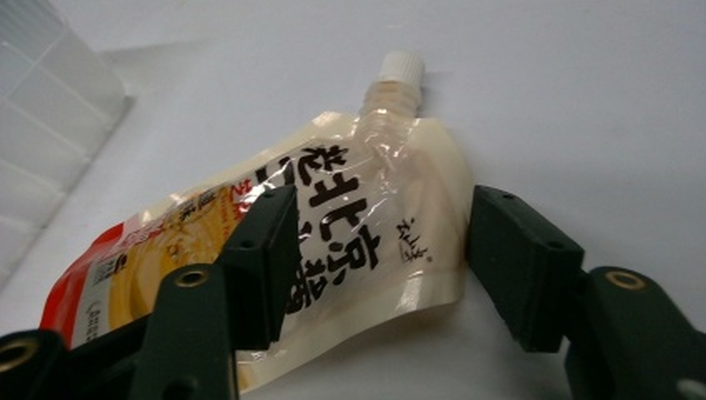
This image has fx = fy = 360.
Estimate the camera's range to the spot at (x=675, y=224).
~9.7 centimeters

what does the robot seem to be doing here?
it looks like the gripper is lining up to grab the package lying on the white surface.

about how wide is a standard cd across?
a standard cd is about 12 centimetres across.

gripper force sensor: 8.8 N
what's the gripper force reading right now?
8.8 newtons

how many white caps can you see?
just one

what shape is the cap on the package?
the cap is a short cylinder.

